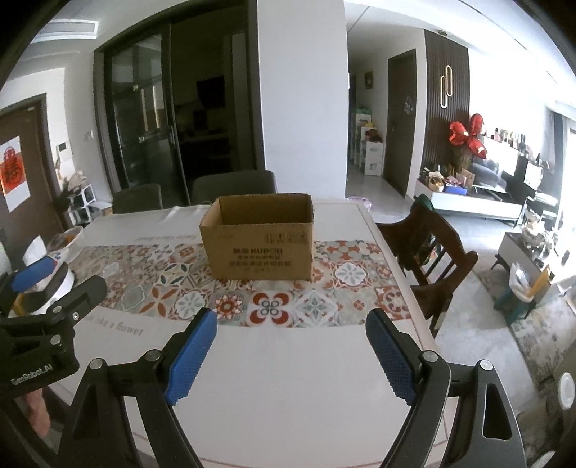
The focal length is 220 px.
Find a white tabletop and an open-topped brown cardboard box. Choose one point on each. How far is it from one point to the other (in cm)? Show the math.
White tabletop: at (288, 378), depth ~ 30.9 cm
Open-topped brown cardboard box: at (260, 237), depth ~ 42.2 cm
Gap across the image ~ 23.4 cm
Depth gap = 42.2 - 30.9 = 11.3 cm
Straight-line distance = sqrt(gap across the image**2 + depth gap**2) = sqrt(23.4**2 + 11.3**2) = 26.0 cm
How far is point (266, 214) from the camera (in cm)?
54.7
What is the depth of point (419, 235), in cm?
71.1
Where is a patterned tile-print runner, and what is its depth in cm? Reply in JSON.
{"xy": [230, 288], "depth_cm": 47.8}
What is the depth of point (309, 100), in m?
1.226
